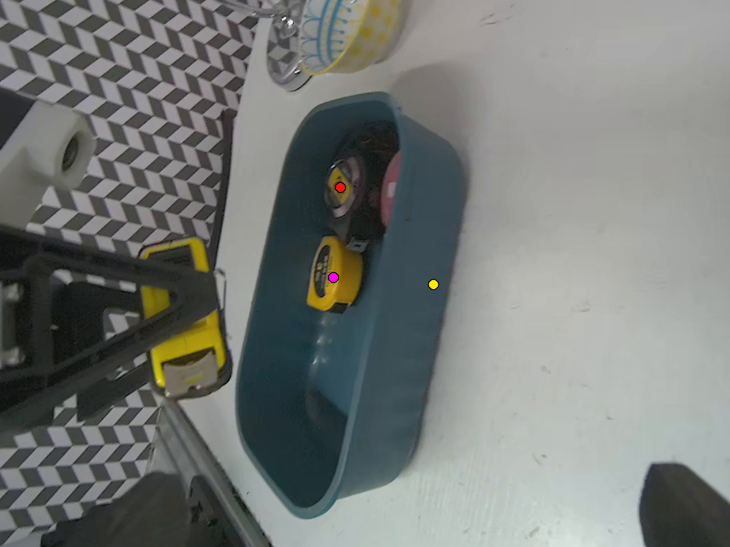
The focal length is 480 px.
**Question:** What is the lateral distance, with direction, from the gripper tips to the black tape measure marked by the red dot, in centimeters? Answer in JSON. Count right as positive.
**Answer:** {"right_cm": -2.8}

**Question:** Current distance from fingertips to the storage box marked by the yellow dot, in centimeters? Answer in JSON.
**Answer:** {"value_cm": 18.9}

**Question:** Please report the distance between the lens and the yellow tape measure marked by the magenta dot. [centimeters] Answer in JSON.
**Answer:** {"value_cm": 34.7}

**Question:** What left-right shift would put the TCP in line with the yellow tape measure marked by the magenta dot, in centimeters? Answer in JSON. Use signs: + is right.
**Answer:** {"right_cm": -3.3}

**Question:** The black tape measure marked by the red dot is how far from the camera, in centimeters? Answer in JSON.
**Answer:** {"value_cm": 34.7}

